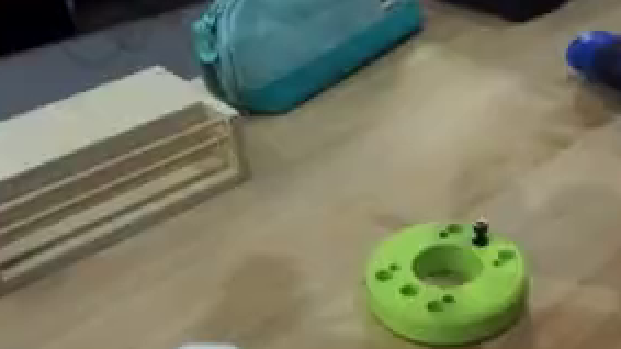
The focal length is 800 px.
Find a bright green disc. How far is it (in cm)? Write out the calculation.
Location: (448, 286)
Edges: (367, 285), (527, 285)
Size in the image = 527 - 367 = 160 px
Physical size ≈ 8.5 cm
Distance from the camera = focal length · physical size / size in the image = 800 · 8.5 / 160 = 42.5 cm
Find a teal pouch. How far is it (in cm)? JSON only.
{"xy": [308, 18], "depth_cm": 64.2}
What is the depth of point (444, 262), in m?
0.46
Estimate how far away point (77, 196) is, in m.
0.51
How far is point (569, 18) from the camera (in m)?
0.75
